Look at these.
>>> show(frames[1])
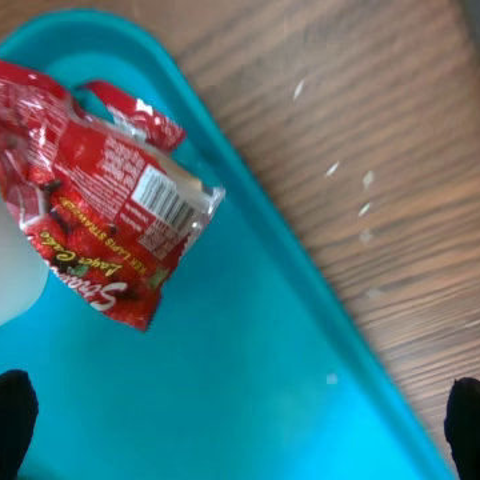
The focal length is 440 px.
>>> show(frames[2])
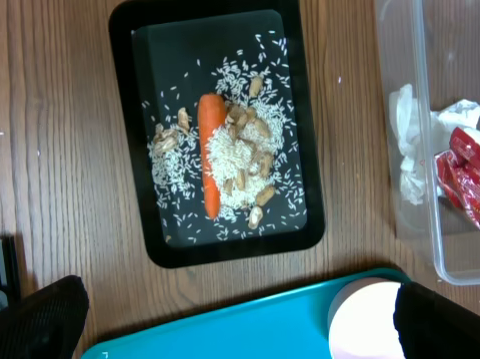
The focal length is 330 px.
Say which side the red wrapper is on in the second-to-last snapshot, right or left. left
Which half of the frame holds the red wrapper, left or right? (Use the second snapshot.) right
